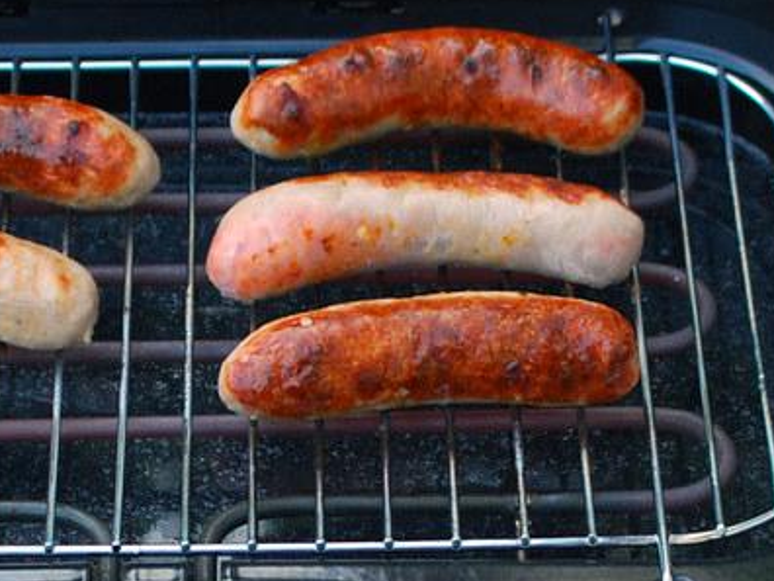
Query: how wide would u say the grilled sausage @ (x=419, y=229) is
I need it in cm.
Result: around 2.9 cm
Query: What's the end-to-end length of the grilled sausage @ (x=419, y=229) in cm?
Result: around 13.5 cm
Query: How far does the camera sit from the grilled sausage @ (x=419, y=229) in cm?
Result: around 105.3 cm
